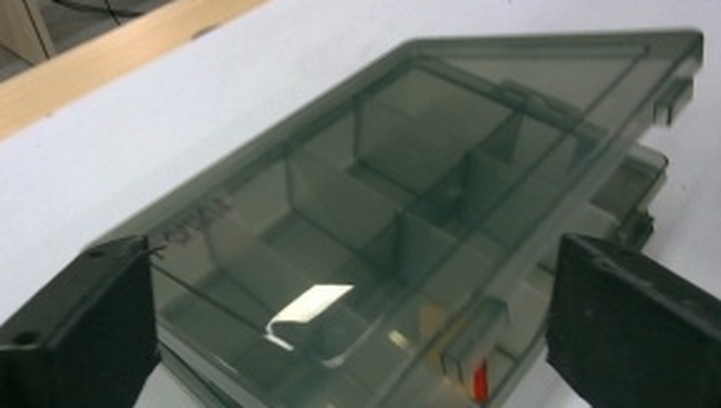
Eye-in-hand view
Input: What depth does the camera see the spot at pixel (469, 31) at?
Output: Around 39.7 cm
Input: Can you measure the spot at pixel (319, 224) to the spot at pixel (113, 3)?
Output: Around 189.1 cm
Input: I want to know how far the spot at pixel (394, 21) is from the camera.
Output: Around 40.7 cm
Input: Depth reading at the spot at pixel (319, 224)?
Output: Around 24.8 cm
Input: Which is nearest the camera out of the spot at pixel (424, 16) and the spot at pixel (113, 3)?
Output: The spot at pixel (424, 16)
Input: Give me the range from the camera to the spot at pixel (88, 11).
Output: Around 176.5 cm
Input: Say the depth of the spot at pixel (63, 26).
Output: Around 169.3 cm
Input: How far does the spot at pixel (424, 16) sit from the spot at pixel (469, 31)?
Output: Around 3.8 cm
